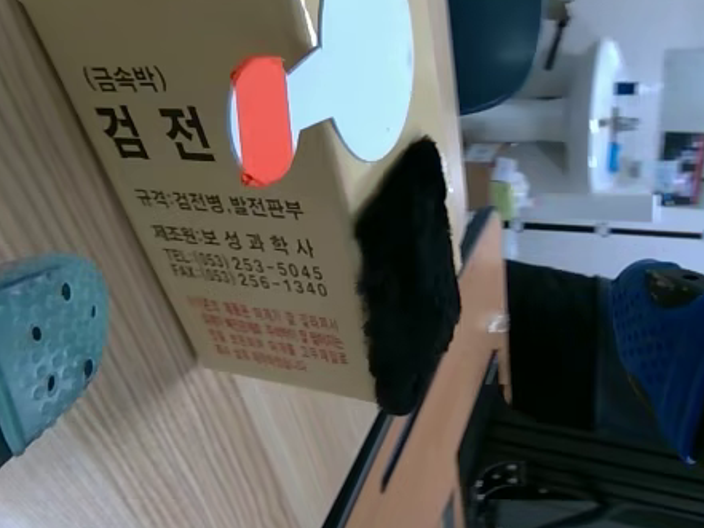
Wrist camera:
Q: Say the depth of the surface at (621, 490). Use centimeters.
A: 77.1 centimeters
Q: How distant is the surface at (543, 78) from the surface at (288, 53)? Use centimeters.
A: 242.2 centimeters
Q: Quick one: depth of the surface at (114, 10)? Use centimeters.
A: 18.8 centimeters
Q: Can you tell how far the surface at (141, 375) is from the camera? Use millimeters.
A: 274 millimeters
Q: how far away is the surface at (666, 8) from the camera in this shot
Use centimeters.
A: 217.4 centimeters
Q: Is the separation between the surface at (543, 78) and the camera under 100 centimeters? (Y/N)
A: N
